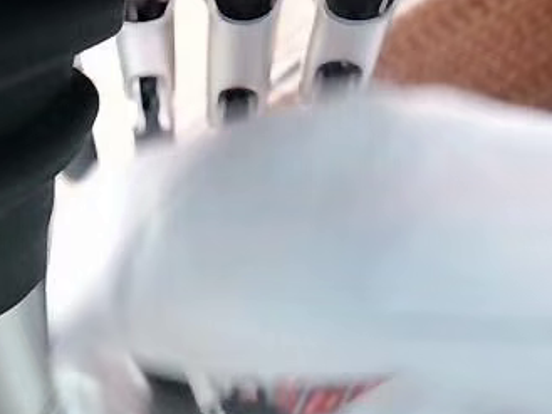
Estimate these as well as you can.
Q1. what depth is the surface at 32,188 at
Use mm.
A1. 57

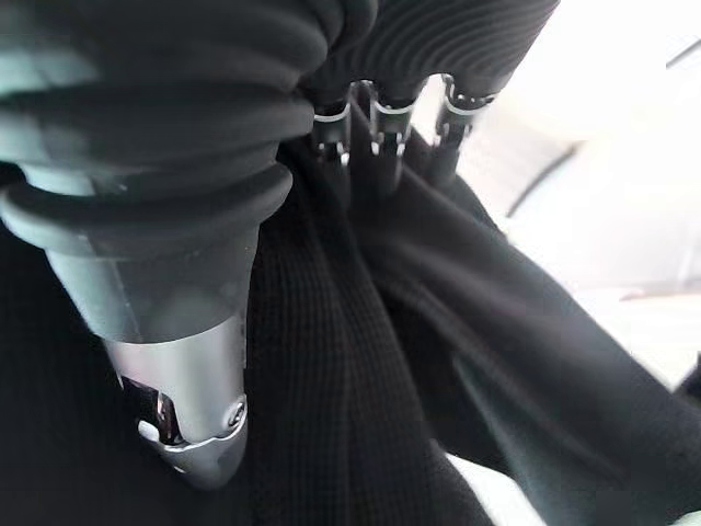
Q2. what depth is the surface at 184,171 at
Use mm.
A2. 52

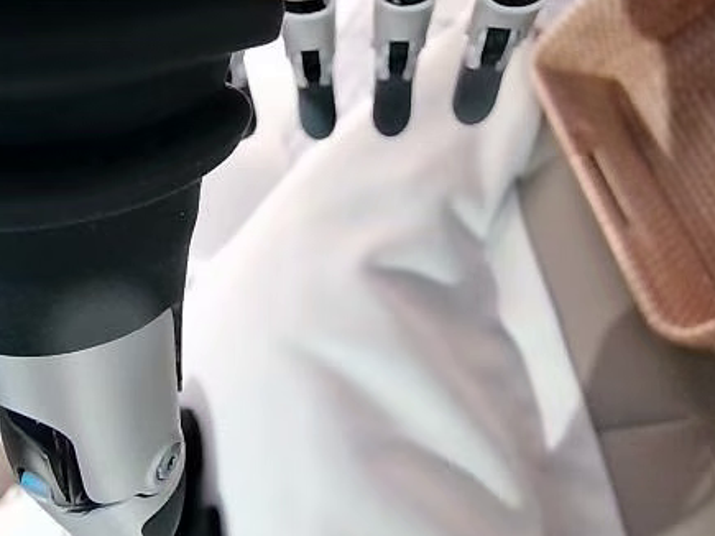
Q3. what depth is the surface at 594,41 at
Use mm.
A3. 479

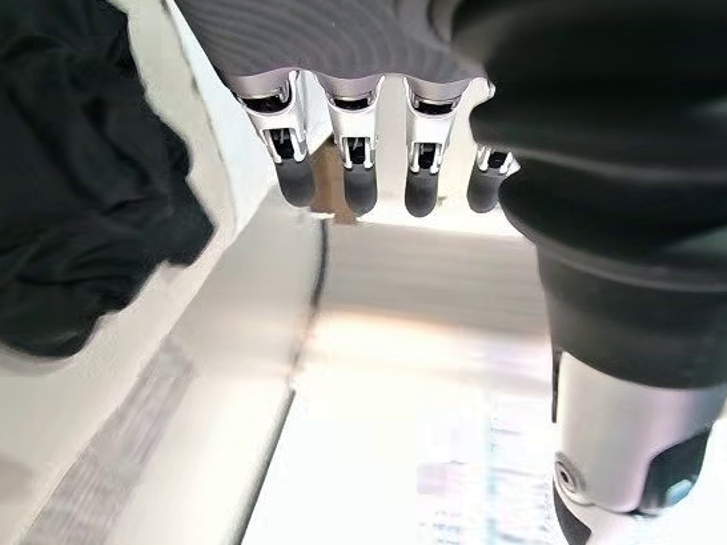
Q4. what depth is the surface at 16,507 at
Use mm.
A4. 404

